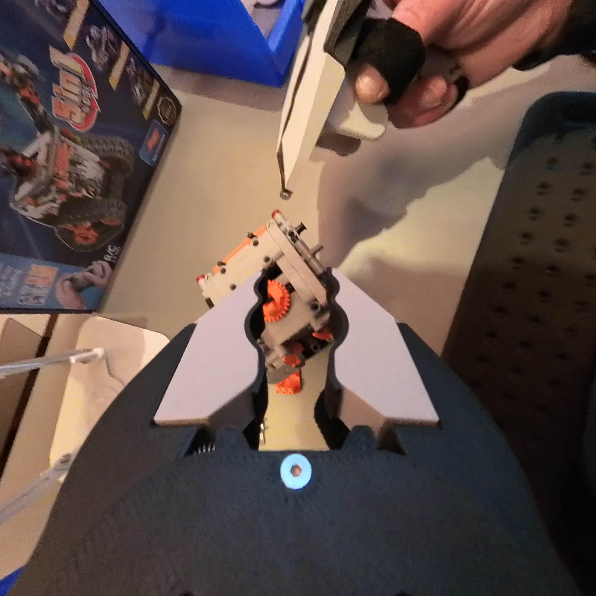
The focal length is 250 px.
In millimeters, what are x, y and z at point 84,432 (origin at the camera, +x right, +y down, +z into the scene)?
(-282, 178, 331)

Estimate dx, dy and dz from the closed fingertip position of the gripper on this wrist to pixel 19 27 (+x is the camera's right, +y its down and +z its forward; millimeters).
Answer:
(-224, -202, 49)

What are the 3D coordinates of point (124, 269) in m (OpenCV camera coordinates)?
(-0.245, -0.040, 0.352)

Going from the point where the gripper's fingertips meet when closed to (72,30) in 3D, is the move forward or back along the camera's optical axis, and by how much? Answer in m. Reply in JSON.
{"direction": "forward", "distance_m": 0.076}

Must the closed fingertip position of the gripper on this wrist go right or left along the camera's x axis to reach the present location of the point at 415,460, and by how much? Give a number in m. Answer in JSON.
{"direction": "right", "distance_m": 0.025}

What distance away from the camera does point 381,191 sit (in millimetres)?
262

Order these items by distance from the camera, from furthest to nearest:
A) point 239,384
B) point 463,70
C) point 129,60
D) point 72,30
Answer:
point 129,60 > point 72,30 > point 463,70 > point 239,384

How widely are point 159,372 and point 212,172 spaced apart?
0.321 m

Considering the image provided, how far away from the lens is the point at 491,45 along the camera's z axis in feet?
0.505

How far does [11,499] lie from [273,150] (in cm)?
46.9

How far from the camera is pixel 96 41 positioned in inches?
9.65

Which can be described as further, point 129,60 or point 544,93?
point 129,60

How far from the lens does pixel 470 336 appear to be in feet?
0.693

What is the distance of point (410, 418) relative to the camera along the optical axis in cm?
6.2

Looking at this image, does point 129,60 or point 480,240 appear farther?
point 129,60

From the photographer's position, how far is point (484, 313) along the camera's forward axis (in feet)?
0.686

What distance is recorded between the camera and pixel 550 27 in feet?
0.483

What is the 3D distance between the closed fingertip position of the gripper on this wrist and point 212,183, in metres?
0.244

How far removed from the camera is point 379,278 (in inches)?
9.99

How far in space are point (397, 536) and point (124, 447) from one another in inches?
2.29

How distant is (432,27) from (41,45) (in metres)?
0.312

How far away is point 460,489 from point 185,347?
80 mm

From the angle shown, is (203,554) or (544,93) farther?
(544,93)

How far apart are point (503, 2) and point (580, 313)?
207mm

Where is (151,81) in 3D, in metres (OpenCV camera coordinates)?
(-0.178, -0.263, 0.303)

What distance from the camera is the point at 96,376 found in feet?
1.098

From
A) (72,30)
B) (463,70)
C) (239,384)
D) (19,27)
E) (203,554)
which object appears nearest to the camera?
(203,554)
